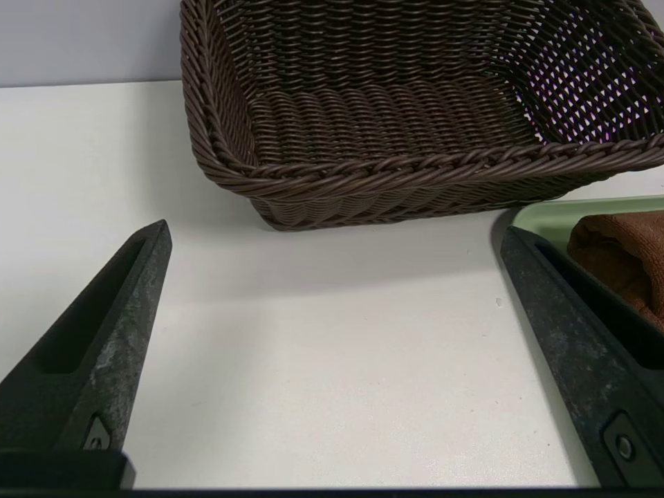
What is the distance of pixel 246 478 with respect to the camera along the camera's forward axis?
232mm

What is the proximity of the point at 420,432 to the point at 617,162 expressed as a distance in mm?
179

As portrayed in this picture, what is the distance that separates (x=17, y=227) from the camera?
29.3cm

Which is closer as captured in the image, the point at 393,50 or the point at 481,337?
the point at 481,337

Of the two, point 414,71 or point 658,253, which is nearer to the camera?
point 658,253

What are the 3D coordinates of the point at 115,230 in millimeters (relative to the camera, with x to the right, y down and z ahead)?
(-150, -13, 299)

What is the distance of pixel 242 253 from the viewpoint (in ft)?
0.99

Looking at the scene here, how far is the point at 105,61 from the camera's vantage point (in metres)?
0.36

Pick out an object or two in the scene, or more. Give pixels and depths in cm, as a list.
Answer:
- white table [32,207]: 30.3 cm
- brown basket [411,173]: 22.4 cm

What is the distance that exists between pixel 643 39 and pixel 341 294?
249 mm

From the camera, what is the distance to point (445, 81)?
39.3 cm

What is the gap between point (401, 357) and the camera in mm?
275

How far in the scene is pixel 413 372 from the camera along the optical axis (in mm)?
271

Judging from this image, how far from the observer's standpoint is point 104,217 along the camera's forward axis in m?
0.30

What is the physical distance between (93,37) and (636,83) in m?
0.39

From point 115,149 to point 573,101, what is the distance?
0.35 m

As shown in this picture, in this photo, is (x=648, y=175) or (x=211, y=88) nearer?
(x=211, y=88)

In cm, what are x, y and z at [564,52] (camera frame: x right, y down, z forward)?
(17.5, -14.9, 34.9)
